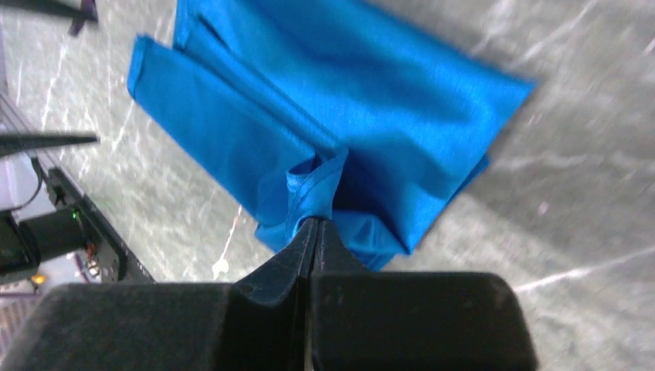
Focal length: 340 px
The z-distance from the camera to the point at <467, 141> is 164 millimetres.
Of the two, the point at <93, 192> and the point at <361, 233>, the farther is the point at <93, 192>.
The real-world distance between the point at <368, 158> and the point at <35, 291> is approximately 892 millimetres.
